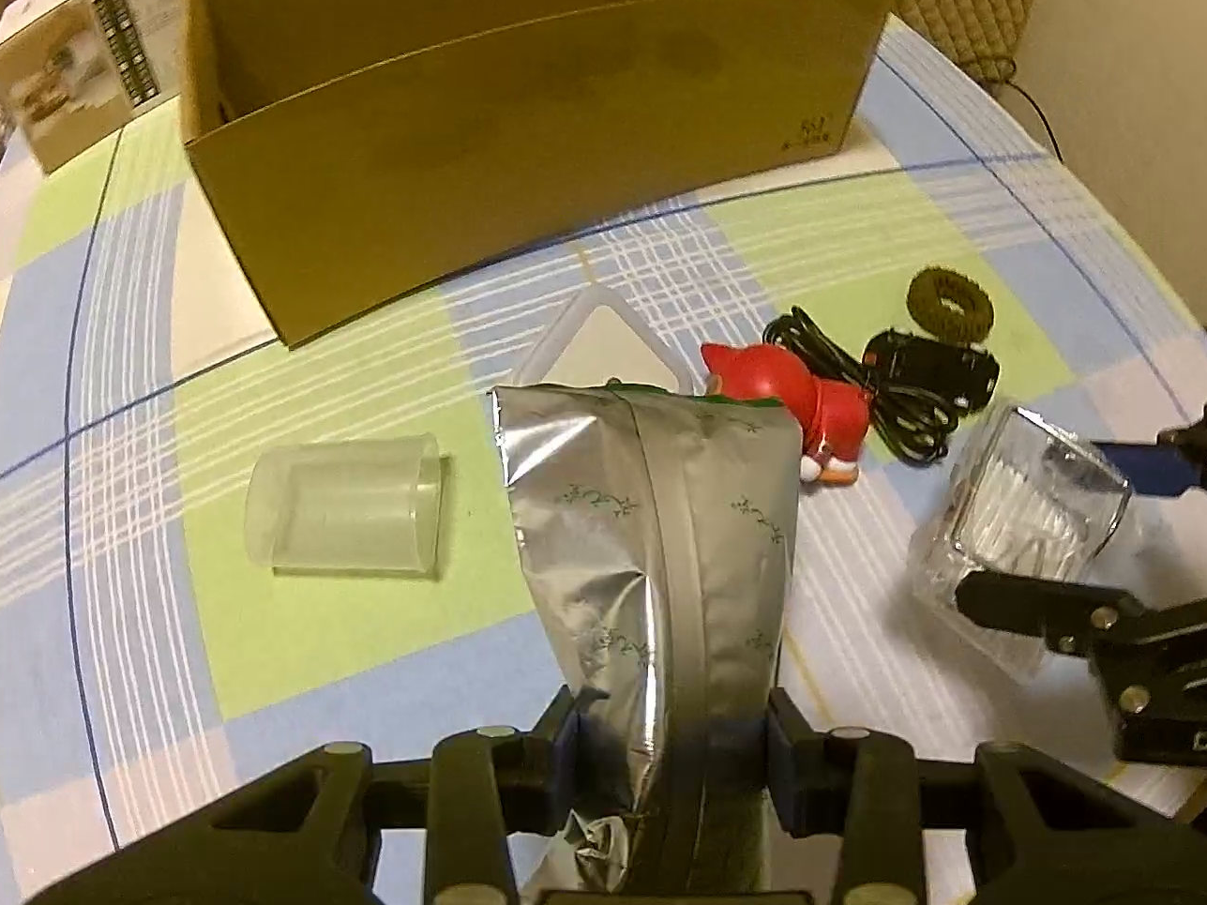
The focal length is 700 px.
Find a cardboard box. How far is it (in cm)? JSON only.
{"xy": [399, 113], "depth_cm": 21.0}
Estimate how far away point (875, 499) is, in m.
0.291
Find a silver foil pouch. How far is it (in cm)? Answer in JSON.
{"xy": [655, 510], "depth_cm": 13.2}
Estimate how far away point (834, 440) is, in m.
0.271
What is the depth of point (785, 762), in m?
0.110
